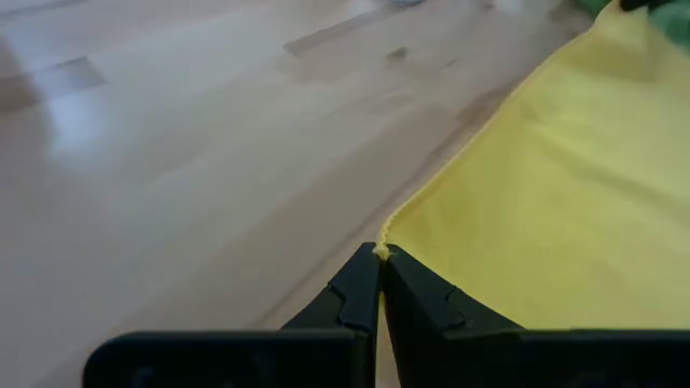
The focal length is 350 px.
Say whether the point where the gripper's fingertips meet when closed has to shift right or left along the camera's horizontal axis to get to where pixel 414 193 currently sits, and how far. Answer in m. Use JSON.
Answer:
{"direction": "right", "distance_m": 0.023}

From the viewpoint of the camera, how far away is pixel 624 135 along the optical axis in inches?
9.27

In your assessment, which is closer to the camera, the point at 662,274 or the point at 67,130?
the point at 67,130

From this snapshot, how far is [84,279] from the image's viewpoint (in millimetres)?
119

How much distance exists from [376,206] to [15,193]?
0.467 ft

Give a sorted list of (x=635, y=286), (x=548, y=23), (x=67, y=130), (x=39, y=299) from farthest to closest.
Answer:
(x=548, y=23)
(x=635, y=286)
(x=67, y=130)
(x=39, y=299)

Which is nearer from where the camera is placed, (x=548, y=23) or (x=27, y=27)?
(x=27, y=27)

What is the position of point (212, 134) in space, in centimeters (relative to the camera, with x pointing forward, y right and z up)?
(16.5, -6.4, 3.0)

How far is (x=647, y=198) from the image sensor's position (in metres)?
0.204

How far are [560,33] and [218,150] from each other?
32.7 cm

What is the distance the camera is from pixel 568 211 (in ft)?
0.616

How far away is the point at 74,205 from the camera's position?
0.132 m

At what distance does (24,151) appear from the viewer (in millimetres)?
139

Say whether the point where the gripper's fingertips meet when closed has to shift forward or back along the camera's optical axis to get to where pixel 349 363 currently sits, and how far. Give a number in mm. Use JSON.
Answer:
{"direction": "back", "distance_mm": 74}

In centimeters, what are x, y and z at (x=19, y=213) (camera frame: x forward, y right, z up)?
(12.6, -11.9, -0.6)

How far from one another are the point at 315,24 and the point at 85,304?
0.668ft

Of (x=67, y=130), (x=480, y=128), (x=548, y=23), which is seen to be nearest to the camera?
(x=67, y=130)

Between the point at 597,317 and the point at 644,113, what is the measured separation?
18.5cm

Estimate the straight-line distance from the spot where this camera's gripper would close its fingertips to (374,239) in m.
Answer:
0.045

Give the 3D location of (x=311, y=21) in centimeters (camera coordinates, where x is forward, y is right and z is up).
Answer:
(23.5, -2.5, 11.9)

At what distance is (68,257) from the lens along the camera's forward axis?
0.399 ft

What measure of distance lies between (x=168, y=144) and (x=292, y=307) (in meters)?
0.092

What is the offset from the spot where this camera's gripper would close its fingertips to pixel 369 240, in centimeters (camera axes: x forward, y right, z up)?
(4.3, -0.1, 0.0)

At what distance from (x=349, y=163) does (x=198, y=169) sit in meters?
0.070

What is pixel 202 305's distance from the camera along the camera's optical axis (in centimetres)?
12.3

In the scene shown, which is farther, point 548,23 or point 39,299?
point 548,23

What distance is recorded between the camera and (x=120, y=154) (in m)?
0.148
